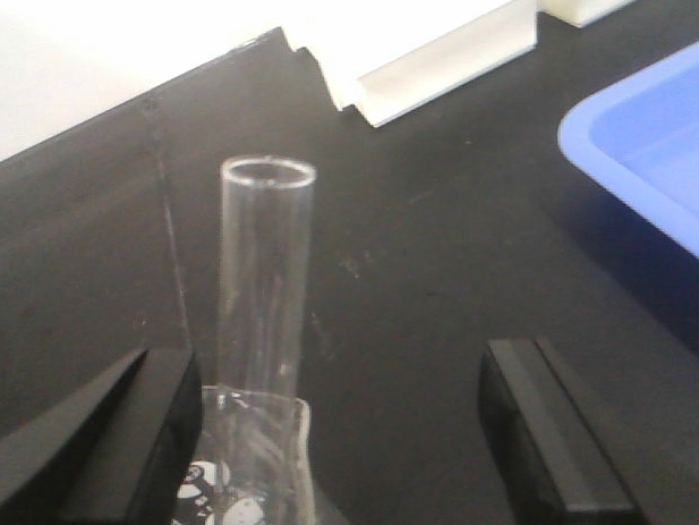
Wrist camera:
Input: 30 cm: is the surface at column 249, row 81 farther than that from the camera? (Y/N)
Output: Y
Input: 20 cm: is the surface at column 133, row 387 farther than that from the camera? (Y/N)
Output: N
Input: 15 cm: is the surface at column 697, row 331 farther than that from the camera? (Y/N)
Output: Y
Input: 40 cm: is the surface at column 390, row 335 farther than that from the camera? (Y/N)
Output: N
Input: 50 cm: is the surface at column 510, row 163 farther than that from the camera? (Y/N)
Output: N
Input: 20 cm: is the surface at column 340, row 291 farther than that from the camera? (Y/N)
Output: Y
